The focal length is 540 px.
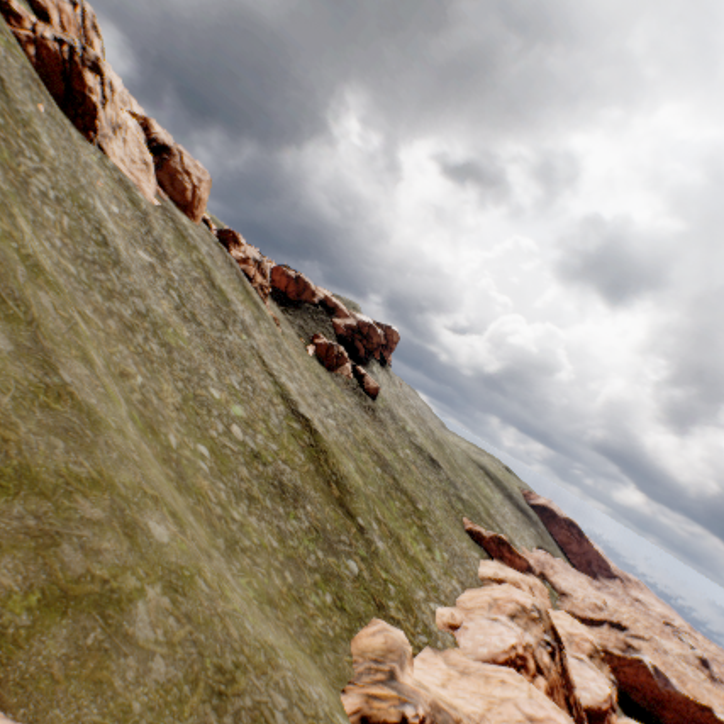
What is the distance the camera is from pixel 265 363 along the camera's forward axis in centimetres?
5163

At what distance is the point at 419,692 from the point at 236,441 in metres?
19.2

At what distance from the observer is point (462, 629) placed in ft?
154

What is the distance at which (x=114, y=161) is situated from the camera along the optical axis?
50.4m

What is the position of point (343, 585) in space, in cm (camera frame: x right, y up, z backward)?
(-125, -1545, -3708)

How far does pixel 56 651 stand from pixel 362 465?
160 ft

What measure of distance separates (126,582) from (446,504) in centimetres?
6584

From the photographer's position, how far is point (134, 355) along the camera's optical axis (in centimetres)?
3182

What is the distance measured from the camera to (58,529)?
14435 mm

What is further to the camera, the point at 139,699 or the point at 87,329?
the point at 87,329

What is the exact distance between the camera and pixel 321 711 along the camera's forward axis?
20.8 metres

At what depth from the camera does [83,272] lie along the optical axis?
104 ft

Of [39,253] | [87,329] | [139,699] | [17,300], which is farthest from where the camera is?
[87,329]

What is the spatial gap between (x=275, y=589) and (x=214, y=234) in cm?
5202

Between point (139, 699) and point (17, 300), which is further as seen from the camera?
point (17, 300)

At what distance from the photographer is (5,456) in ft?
47.5

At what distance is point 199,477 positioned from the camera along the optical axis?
98.5ft

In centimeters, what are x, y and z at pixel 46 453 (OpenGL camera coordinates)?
(-895, -263, -1572)

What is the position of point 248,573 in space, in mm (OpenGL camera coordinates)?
(-5748, -10815, -27585)

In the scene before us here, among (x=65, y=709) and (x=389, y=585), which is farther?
(x=389, y=585)

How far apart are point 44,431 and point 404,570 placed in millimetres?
37516

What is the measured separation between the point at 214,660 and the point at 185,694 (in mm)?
1873

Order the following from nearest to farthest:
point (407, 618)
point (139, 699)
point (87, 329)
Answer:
point (139, 699) < point (87, 329) < point (407, 618)
